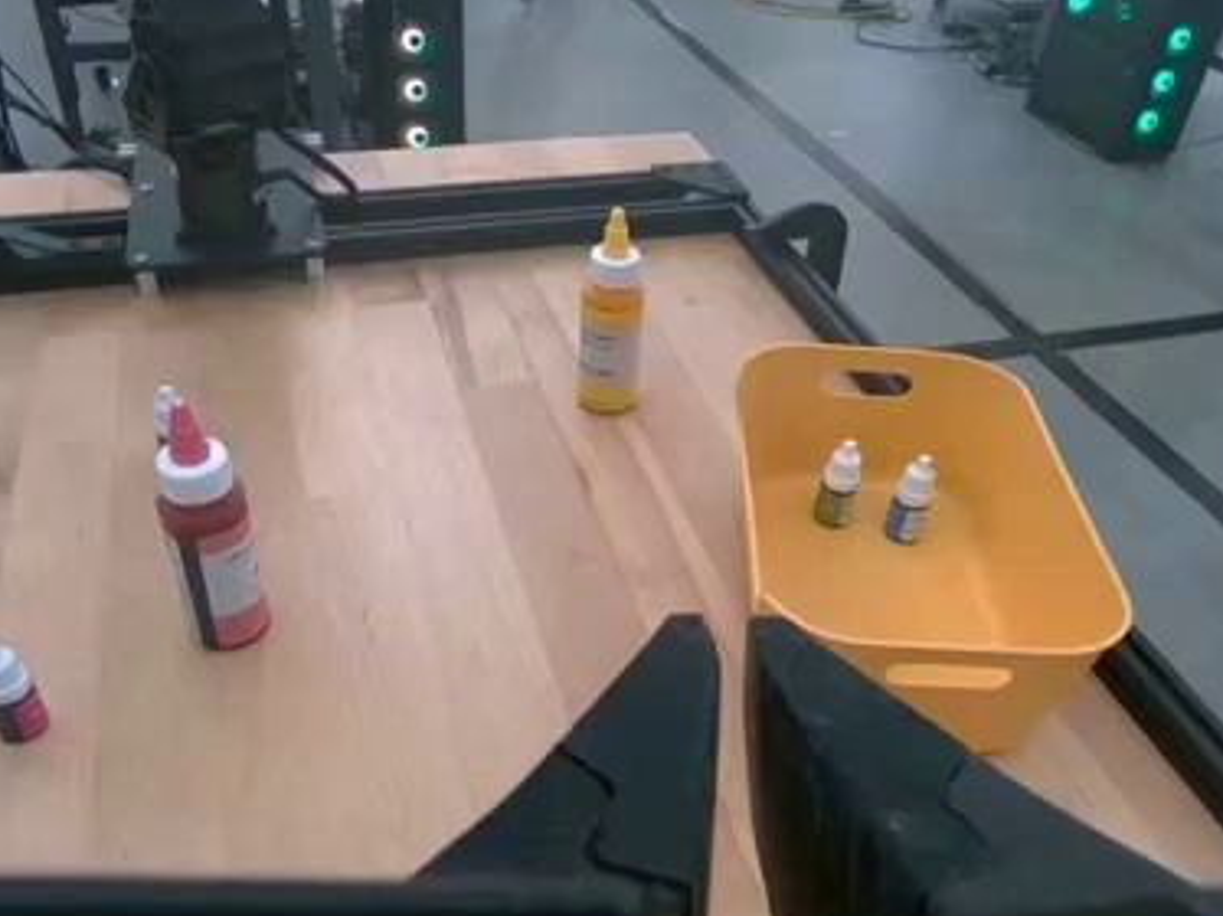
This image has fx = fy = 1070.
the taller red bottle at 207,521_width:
3.3cm
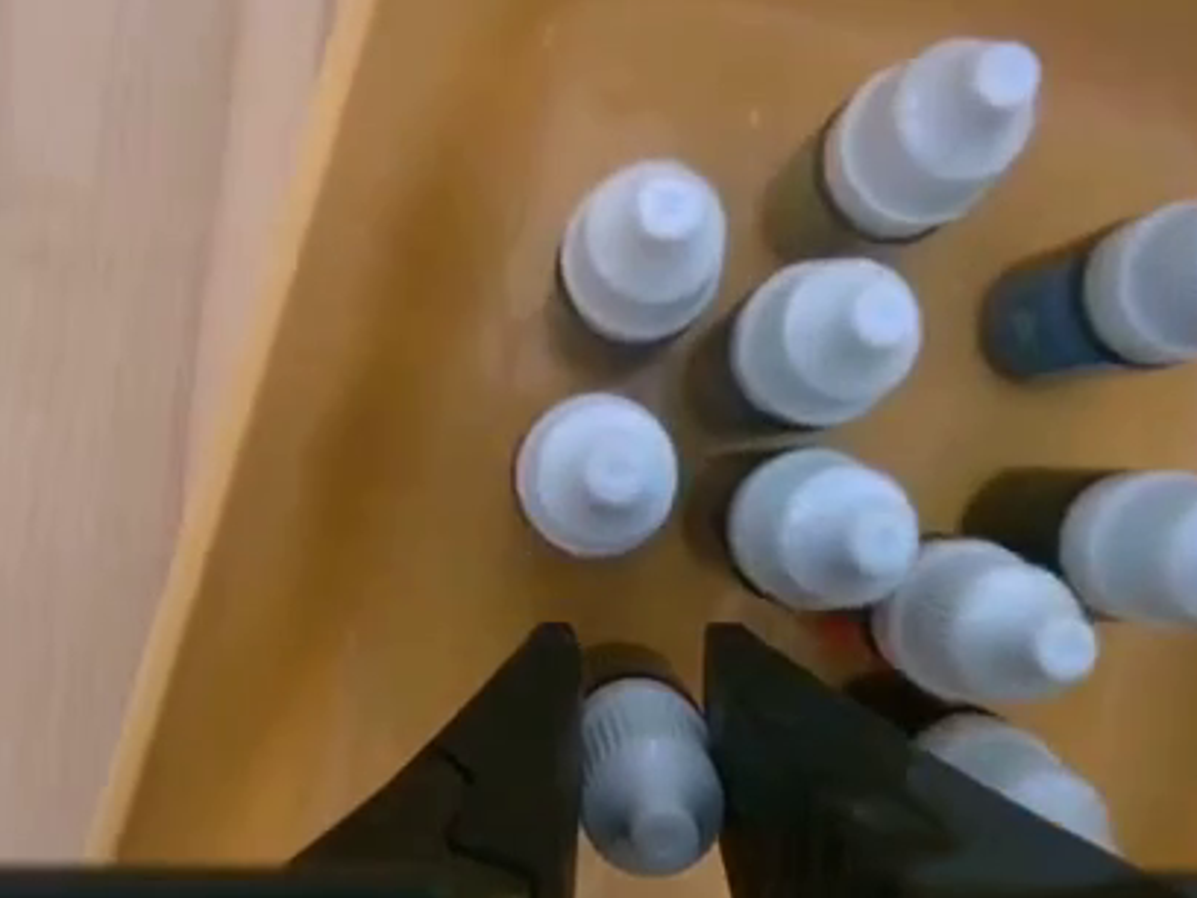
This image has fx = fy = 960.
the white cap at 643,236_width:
1.7cm
